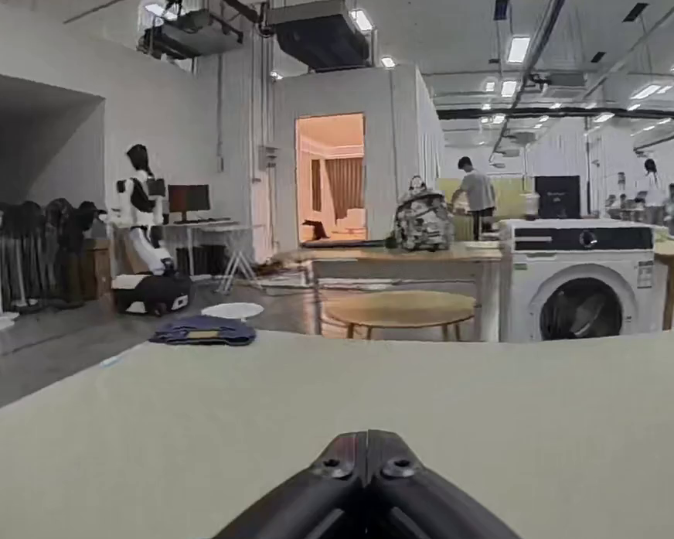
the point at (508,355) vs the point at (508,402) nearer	the point at (508,402)
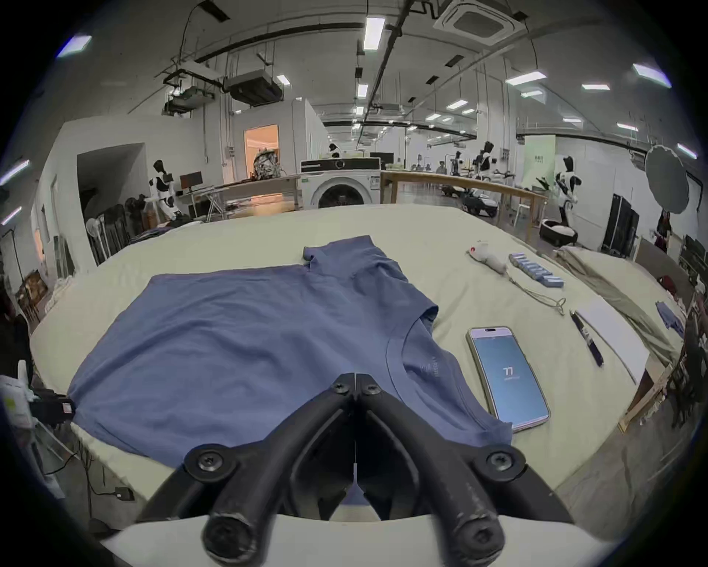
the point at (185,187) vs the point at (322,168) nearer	the point at (322,168)
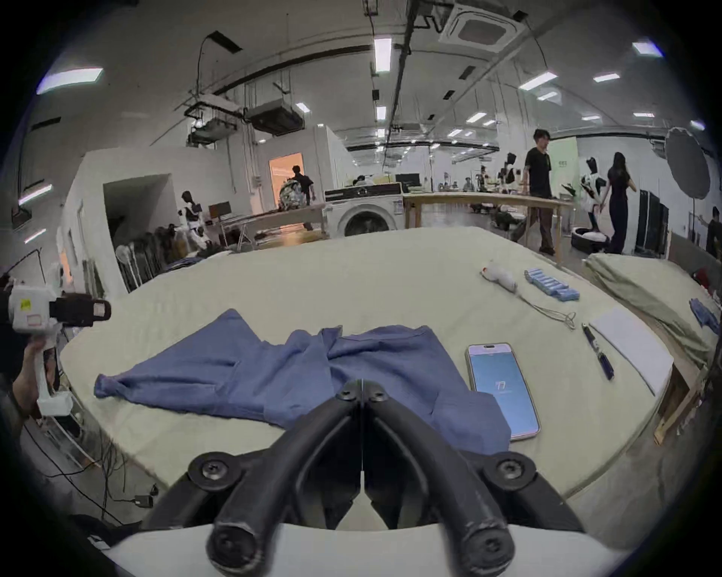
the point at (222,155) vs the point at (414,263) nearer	the point at (414,263)
